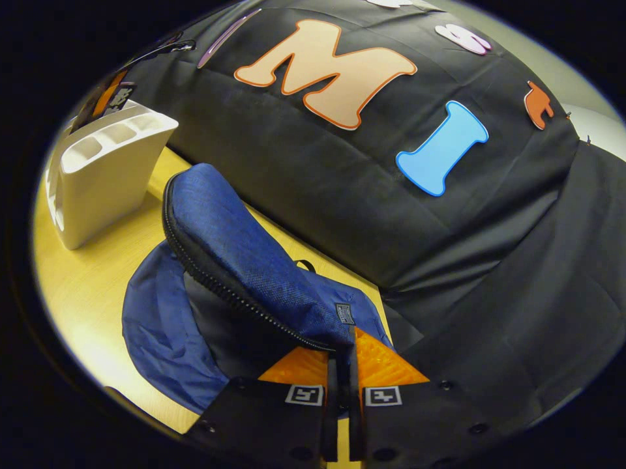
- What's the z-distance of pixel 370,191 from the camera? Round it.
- It's roughly 46 cm from the lens.
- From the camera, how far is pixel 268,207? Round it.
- 52 cm or so.
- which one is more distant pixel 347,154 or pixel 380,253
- My answer is pixel 380,253.
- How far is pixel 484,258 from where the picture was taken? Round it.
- The depth is 50 cm.
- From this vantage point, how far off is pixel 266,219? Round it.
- I'd estimate 55 cm.
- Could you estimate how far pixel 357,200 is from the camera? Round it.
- Pixel 357,200 sits about 48 cm away.
